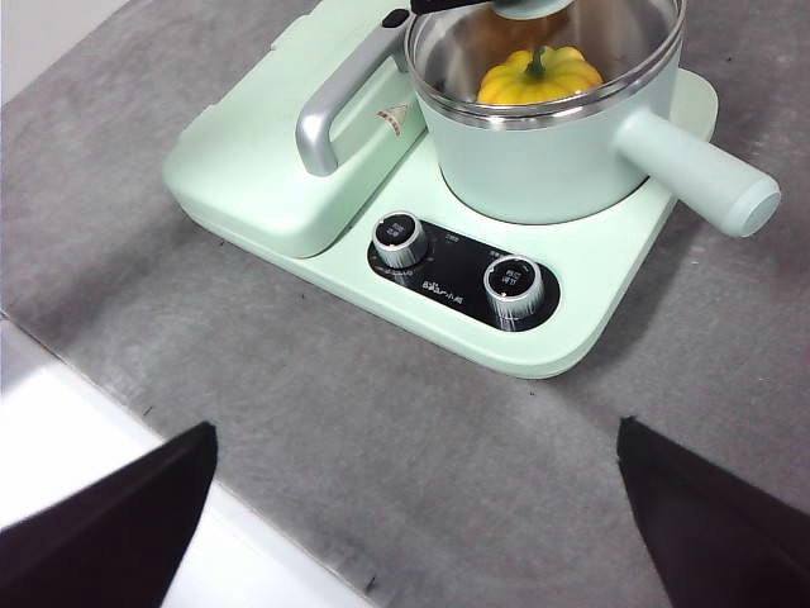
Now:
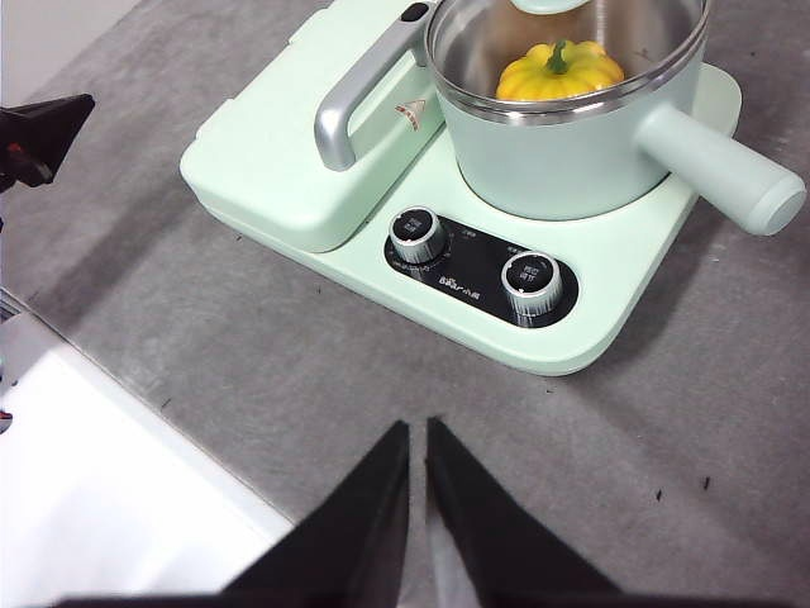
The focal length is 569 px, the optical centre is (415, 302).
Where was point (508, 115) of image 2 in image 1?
[488, 120]
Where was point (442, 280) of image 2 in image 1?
[425, 285]
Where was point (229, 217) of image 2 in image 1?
[211, 223]
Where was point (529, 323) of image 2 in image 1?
[512, 327]
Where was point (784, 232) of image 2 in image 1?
[760, 234]
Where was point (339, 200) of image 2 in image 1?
[322, 205]
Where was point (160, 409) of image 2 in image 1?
[141, 417]
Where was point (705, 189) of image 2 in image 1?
[683, 192]
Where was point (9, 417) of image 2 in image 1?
out of view
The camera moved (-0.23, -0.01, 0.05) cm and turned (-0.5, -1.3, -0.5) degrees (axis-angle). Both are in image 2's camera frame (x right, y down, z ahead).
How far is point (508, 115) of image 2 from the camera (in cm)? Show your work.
In image 1: (488, 120)
Lens distortion: small
Without the rotation = (488, 120) rotated by (0.5, 1.3, 0.5) degrees = (503, 115)
Shift in x = 503 - 508 = -5 px, too small to triangulate
Depth by eye ≈ 30.1 cm
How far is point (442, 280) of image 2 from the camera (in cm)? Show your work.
In image 1: (425, 285)
Lens distortion: small
Without the rotation = (425, 285) rotated by (0.5, 1.3, 0.5) degrees = (438, 280)
Shift in x = 438 - 442 = -4 px, too small to triangulate
Depth by eye ≈ 35.8 cm
